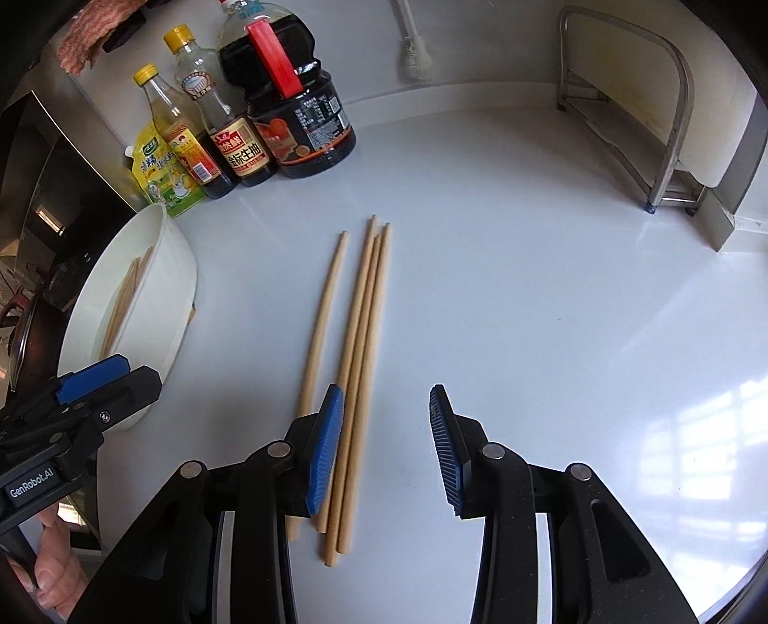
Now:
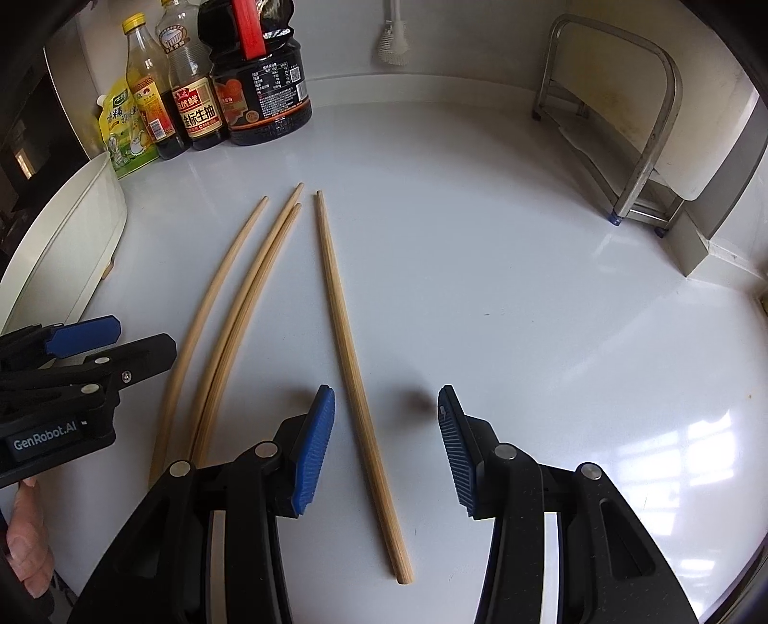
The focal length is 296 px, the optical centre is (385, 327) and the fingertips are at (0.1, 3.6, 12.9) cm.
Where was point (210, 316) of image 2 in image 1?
[325, 347]
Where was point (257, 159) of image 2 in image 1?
[313, 189]
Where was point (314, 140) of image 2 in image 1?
[365, 166]
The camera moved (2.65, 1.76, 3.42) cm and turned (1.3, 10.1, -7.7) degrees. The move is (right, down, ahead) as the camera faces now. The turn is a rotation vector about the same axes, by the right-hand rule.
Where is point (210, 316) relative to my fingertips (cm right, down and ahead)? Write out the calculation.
Match in image 1: (325, 347)
Lens distortion: too large to triangulate
Depth ≈ 15.4 cm
Right of the camera ≈ -10.4 cm
Down from the camera ≈ -0.6 cm
From the fingertips = (right, down, depth) - fingertips = (-10.4, -0.6, 15.4) - (0.1, 3.6, 12.9) = (-10.5, -4.2, 2.5) cm
Would closing now pinch that exact spot? no
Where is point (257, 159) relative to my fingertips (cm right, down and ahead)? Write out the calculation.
Match in image 1: (313, 189)
Lens distortion: too large to triangulate
Depth ≈ 23.9 cm
Right of the camera ≈ -12.8 cm
Down from the camera ≈ -16.7 cm
From the fingertips = (right, down, depth) - fingertips = (-12.8, -16.7, 23.9) - (0.1, 3.6, 12.9) = (-12.9, -20.3, 11.0) cm
Would closing now pinch that exact spot? no
